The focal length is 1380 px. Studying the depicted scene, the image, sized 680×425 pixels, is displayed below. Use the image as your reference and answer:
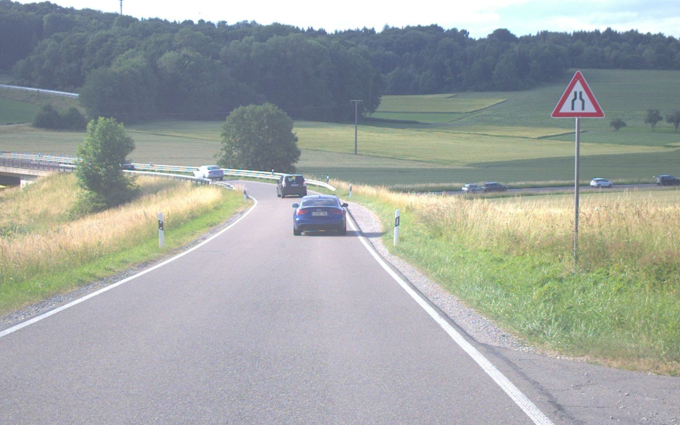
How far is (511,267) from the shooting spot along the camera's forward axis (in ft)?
87.2

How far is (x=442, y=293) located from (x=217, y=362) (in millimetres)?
10125

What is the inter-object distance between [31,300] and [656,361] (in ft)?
33.4

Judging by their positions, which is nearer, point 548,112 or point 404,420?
point 404,420

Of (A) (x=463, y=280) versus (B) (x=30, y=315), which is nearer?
(B) (x=30, y=315)

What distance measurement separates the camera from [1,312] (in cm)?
1792

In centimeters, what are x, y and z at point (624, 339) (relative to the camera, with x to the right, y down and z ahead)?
(289, 127, 1406)

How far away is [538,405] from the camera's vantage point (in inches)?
397

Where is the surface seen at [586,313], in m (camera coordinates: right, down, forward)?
(3.07, 1.26, 17.27)

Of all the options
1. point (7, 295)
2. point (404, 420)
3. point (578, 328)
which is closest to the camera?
point (404, 420)

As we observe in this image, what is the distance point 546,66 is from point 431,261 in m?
8.96

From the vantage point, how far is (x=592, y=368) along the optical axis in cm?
1244

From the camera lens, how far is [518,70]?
21.7 metres

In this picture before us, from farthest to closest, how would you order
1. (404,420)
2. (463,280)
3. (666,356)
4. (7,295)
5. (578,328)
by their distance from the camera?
1. (463,280)
2. (7,295)
3. (578,328)
4. (666,356)
5. (404,420)

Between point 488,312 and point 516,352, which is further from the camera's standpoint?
point 488,312

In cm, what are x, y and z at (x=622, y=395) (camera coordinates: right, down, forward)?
(219, 141, 1073)

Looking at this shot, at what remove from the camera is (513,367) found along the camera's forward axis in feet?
40.4

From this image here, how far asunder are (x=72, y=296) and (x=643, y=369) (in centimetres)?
1143

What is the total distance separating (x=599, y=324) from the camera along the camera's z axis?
15.5 metres

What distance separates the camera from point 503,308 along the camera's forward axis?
1841cm

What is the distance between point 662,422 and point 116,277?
58.8 feet

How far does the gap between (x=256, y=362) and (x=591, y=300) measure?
701 cm

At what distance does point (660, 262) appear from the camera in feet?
56.3
